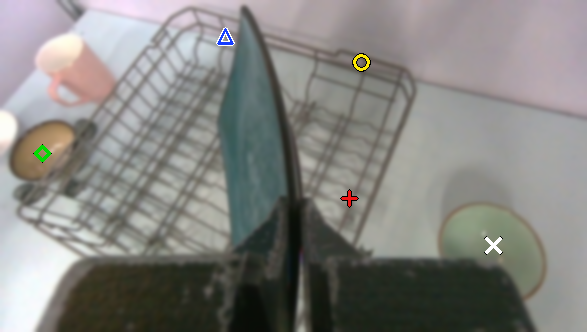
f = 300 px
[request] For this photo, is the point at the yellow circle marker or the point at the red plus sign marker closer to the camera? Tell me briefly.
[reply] That would be the point at the red plus sign marker.
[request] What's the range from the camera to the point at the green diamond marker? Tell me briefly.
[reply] The point at the green diamond marker sits about 51.1 cm away.
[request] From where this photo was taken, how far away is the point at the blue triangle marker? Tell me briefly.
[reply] Approximately 59.8 cm.
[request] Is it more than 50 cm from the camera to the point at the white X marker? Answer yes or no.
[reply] no
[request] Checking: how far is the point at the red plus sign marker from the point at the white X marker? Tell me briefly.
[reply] Roughly 20.1 cm in a straight line.
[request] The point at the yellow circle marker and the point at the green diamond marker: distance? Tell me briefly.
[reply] Approximately 58.1 cm.
